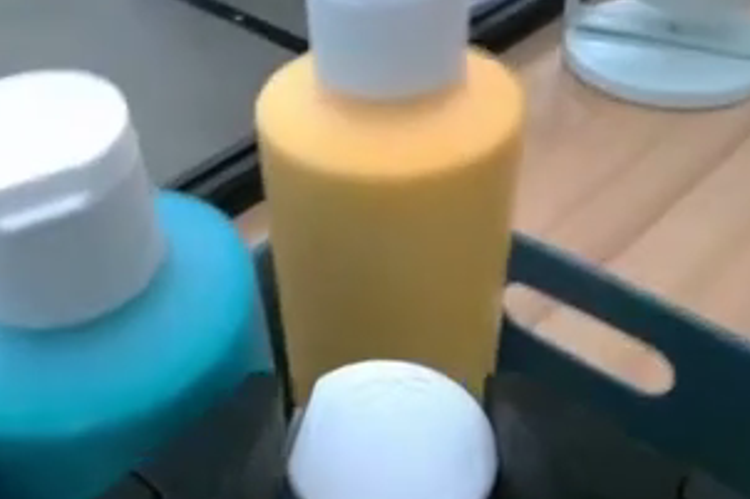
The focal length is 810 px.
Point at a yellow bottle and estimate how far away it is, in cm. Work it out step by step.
Location: (388, 110)
Opposite edges: (261, 161), (519, 150)
Size in the image = √((519 - 261)² + (161 - 150)²) = 258 px
Physical size ≈ 4.4 cm
Distance from the camera = focal length · physical size / size in the image = 810 · 4.4 / 258 = 13.8 cm
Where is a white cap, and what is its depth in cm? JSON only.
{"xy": [23, 157], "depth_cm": 9.1}
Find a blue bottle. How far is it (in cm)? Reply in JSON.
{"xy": [90, 338], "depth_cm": 10.2}
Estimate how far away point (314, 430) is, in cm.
10.1
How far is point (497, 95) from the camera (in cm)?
13.7
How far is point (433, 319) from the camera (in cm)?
15.2
